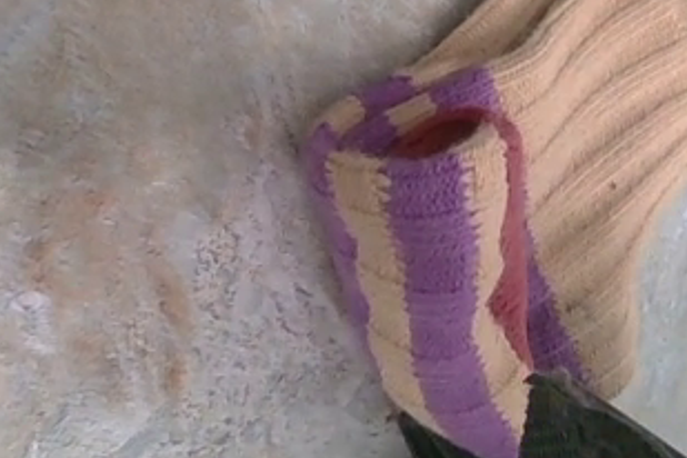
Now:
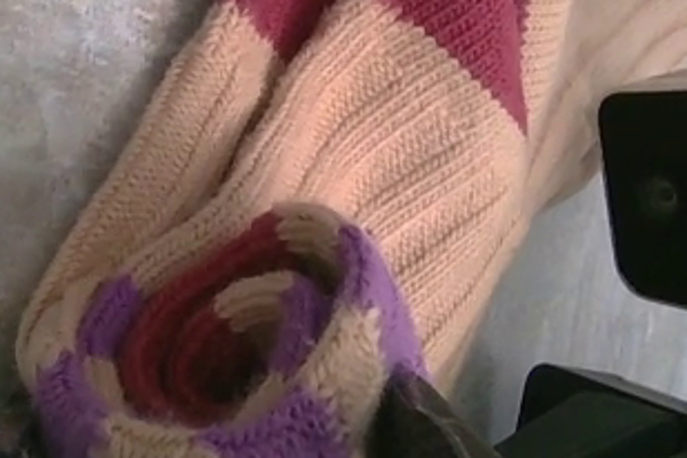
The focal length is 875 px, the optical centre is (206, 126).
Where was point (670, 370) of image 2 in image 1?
out of view
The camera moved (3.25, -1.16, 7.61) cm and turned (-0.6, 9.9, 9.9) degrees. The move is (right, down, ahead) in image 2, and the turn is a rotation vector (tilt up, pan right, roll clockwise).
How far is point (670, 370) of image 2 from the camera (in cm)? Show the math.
Match in image 1: out of view, so can't triangulate
Depth ≈ 29.1 cm
